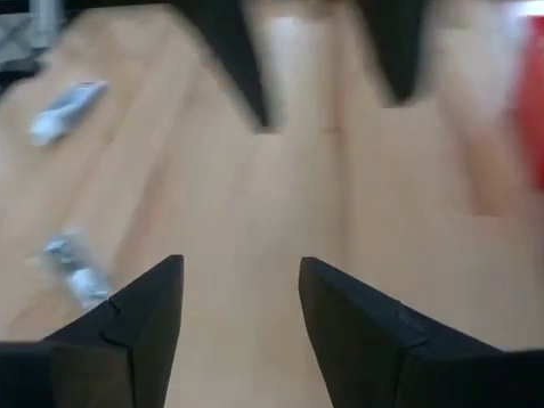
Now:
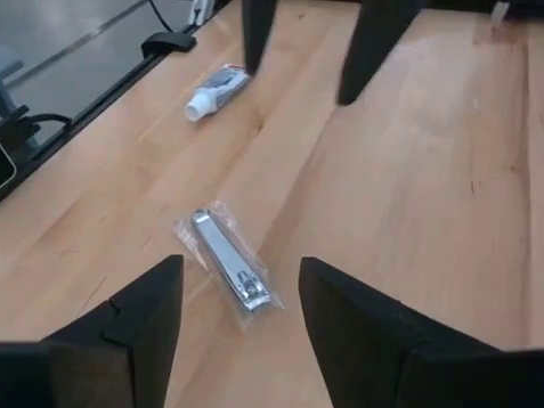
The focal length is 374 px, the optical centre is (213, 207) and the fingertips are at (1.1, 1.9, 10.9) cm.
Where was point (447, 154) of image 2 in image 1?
[277, 131]
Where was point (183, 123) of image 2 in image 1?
[35, 150]
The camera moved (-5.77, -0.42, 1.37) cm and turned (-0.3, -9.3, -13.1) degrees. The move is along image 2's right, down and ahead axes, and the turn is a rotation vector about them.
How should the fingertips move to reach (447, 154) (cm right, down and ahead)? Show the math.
In image 1: (277, 131)
Lens distortion: small
Corrected for the turn = (277, 131) rotated by (0.3, 9.3, 13.1) degrees = (358, 150)
Disparity in x = 358 - 447 = -89 px
Pixels from centre = 358 - 213 = 145 px
Depth = (focal length * move right - pixels from centre * move ahead) / disparity = (374 * (-5.77) - 145 * 1.37) / (-89) = (-2157.98 - 198.65) / (-89) = -2356.63 / (-89) = 26.5 cm
Right of the camera ~ 16.8 cm
Down from the camera ~ -3.8 cm
From the fingertips = (right, down, depth) - fingertips = (16.8, -3.8, 26.5) - (1.1, 1.9, 10.9) = (15.7, -5.7, 15.6) cm
Between the fingers? no
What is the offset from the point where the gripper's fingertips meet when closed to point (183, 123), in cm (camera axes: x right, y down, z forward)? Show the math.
In image 1: (35, 150)
Lens distortion: small
Corrected for the turn = (35, 150) rotated by (0.3, 9.3, 13.1) degrees = (120, 121)
Disparity in x = 120 - 183 = -63 px
Pixels from centre = 120 - 213 = -93 px
Depth = (focal length * move right - pixels from centre * move ahead) / disparity = (374 * (-5.77) - (-93) * 1.37) / (-63) = (-2157.98 - (-127.41)) / (-63) = -2030.57 / (-63) = 32.2 cm
Right of the camera = (x - centre x) * depth / focal length = (183 - 213) * 32.2 / 374 = -2.6 cm
Down from the camera = (y - centre y) * depth / focal length = (123 - 207) * 32.2 / 374 = -7.2 cm
From the fingertips = (right, down, depth) - fingertips = (-2.6, -7.2, 32.2) - (1.1, 1.9, 10.9) = (-3.7, -9.1, 21.3) cm
Between the fingers? no
